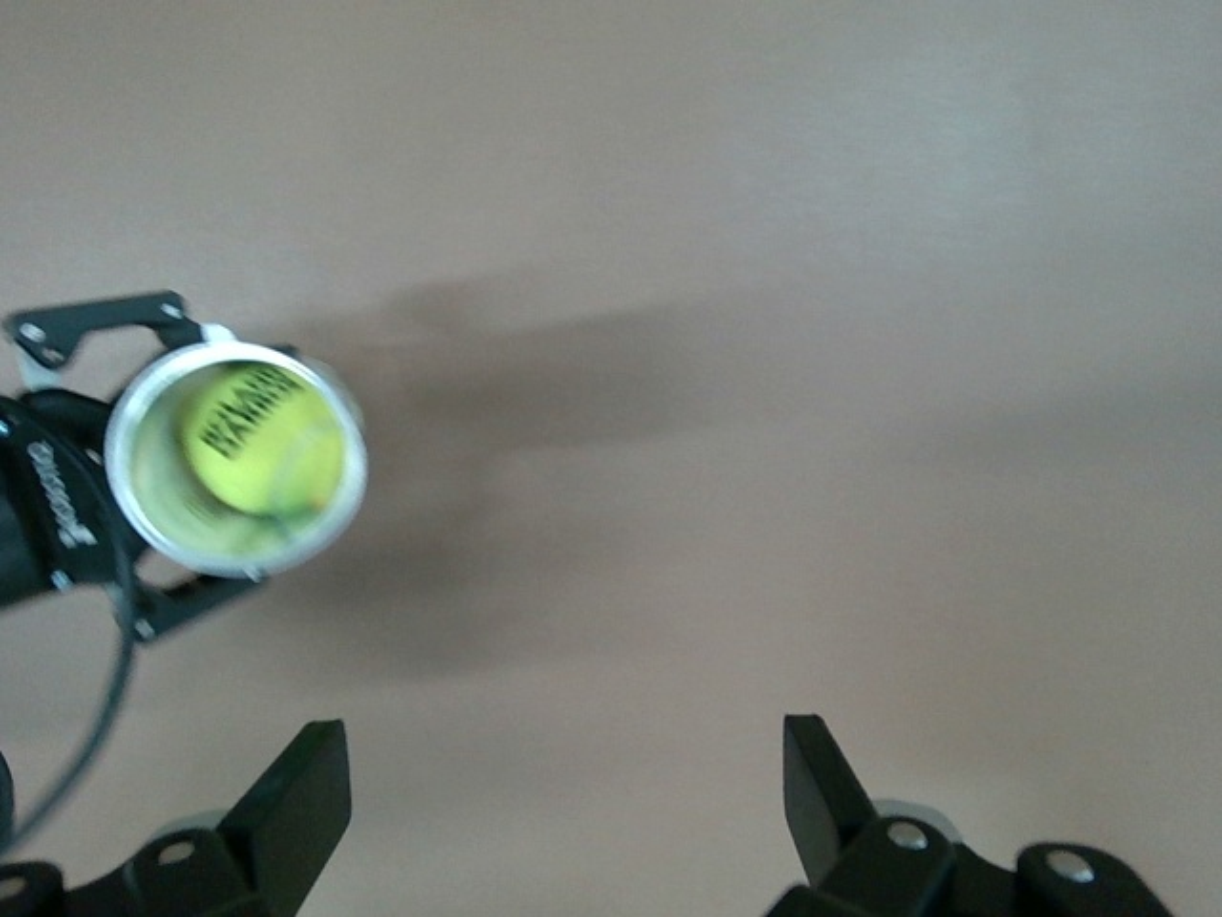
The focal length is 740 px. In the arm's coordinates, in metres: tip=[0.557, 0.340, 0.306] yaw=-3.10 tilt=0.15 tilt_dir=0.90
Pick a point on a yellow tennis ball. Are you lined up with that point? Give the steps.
Yellow tennis ball: at (249, 444)
Spot straight below the gripper: (640, 445)
Gap right in the picture ≈ -0.127 m
Gap up in the picture ≈ 0.044 m
Picture right, in the arm's axes = (cos(yaw), sin(yaw)) = (cos(-3.10), sin(-3.10)) = (-0.999, -0.042)
Picture up, in the arm's axes = (-sin(yaw), cos(yaw)) = (0.042, -0.999)
Move = gap right * picture right + gap up * picture up = -0.127 * (-0.999, -0.042) + 0.044 * (0.042, -0.999) = (0.129, -0.039) m
Target = tip + move = (0.557, 0.340) + (0.129, -0.039) = (0.686, 0.301) m
Length of the move = sqrt(0.129^2 + (-0.039)^2) = 0.135 m
Lined up (within 0.02 m)? 0.135 >= 0.02, so no
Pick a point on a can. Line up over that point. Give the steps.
Can: at (134, 501)
Spot straight below the gripper: (640, 445)
Gap right in the picture ≈ -0.158 m
Gap up in the picture ≈ 0.029 m (measured parallel to the ground, though from here the point appears below the landing spot)
Picture right, in the arm's axes = (cos(yaw), sin(yaw)) = (cos(-3.10), sin(-3.10)) = (-0.999, -0.042)
Picture up, in the arm's axes = (-sin(yaw), cos(yaw)) = (0.042, -0.999)
Move = gap right * picture right + gap up * picture up = -0.158 * (-0.999, -0.042) + 0.029 * (0.042, -0.999) = (0.159, -0.022) m
Target = tip + move = (0.557, 0.340) + (0.159, -0.022) = (0.716, 0.318) m
Length of the move = sqrt(0.159^2 + (-0.022)^2) = 0.161 m
Lined up already (within 0.02 m)? 0.161 >= 0.02, so no
